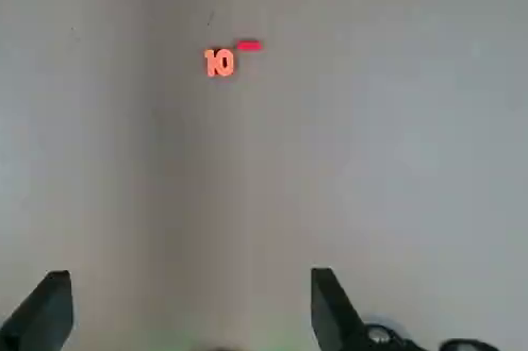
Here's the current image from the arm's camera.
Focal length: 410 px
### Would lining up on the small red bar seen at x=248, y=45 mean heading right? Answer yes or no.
yes

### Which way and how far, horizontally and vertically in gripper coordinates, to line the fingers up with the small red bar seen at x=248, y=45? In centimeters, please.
Move the gripper 5.0 cm to the right and 11.9 cm up.

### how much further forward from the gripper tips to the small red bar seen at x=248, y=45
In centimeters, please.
Still 43.1 cm.

